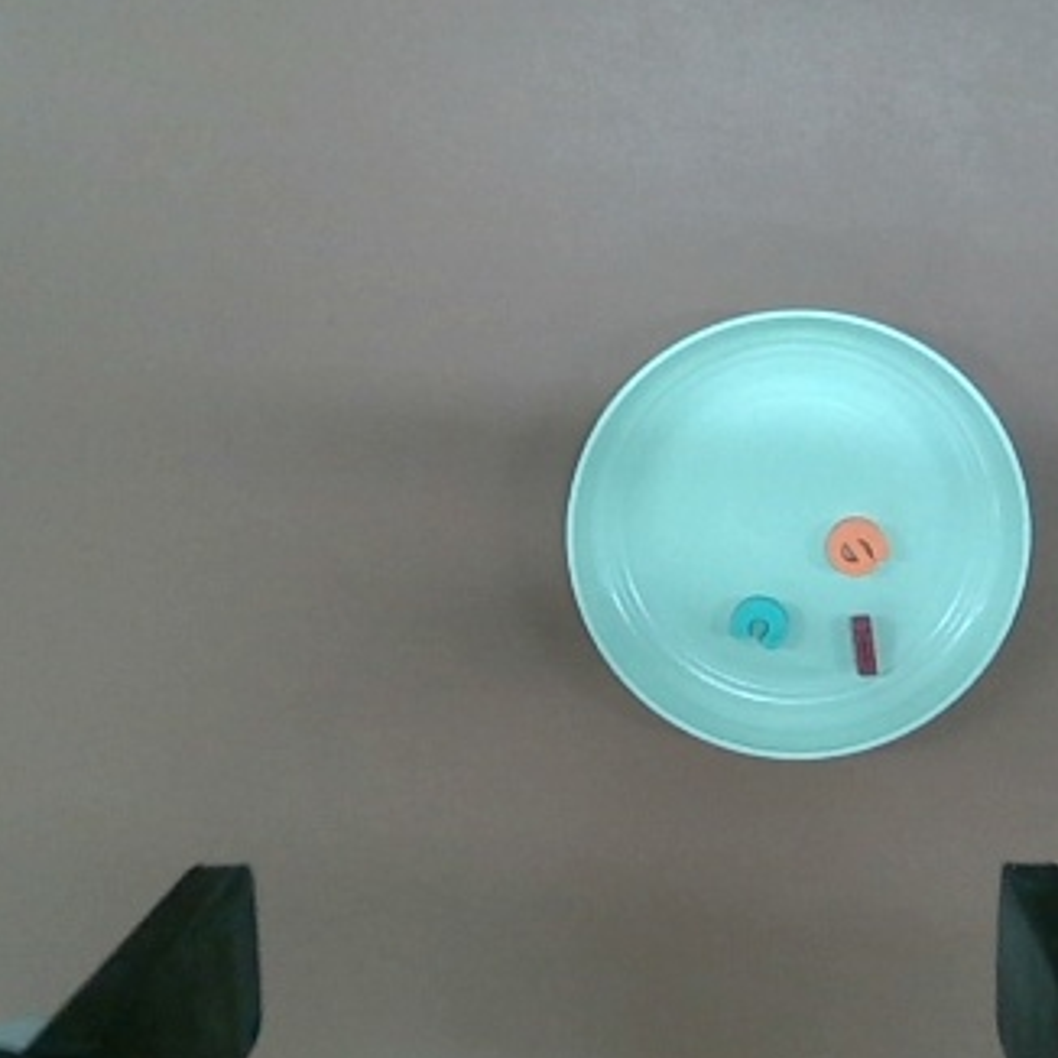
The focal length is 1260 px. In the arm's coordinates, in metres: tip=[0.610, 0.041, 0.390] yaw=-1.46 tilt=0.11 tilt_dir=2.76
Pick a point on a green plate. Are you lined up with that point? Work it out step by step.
Green plate: pixel (767, 452)
Going straight down, the gripper lands at: (731, 398)
Error right in the image ≈ 0.014 m
Error up in the image ≈ -0.024 m
Image right, in the arm's axes = (cos(yaw), sin(yaw)) = (cos(-1.46), sin(-1.46)) = (0.111, -0.994)
Image up, in the arm's axes = (-sin(yaw), cos(yaw)) = (0.994, 0.111)
Move = error right × image right + error up × image up = 0.014 × (0.111, -0.994) + (-0.024) × (0.994, 0.111) = (-0.022, -0.017) m
Target = tip + move = (0.610, 0.041) + (-0.022, -0.017) = (0.588, 0.024) m
Distance to move = √((-0.022)² + (-0.017)²) = 0.028 m
Lined up (within 0.02 m)? 0.028 ≥ 0.02, so no
